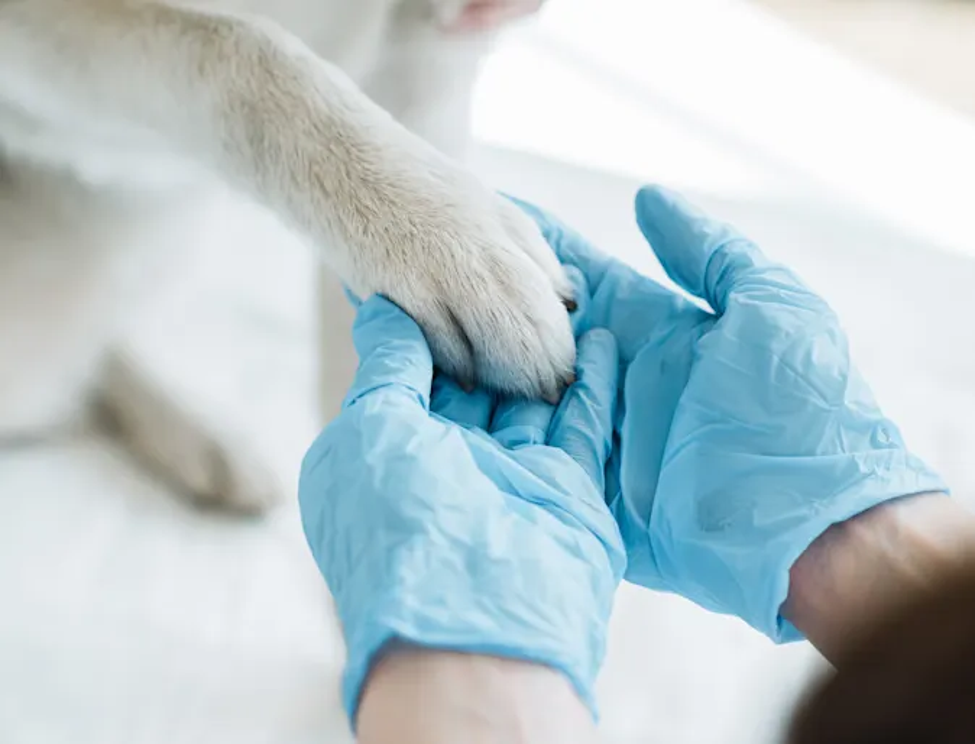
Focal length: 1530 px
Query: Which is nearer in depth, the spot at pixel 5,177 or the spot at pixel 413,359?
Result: the spot at pixel 413,359
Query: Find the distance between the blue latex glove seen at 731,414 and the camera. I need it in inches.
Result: approx. 21.7 in
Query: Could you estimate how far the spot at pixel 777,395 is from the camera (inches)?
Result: approx. 21.6 in
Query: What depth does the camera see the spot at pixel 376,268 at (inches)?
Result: approx. 22.4 in
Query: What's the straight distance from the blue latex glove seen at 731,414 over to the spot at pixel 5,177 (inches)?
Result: approx. 15.0 in
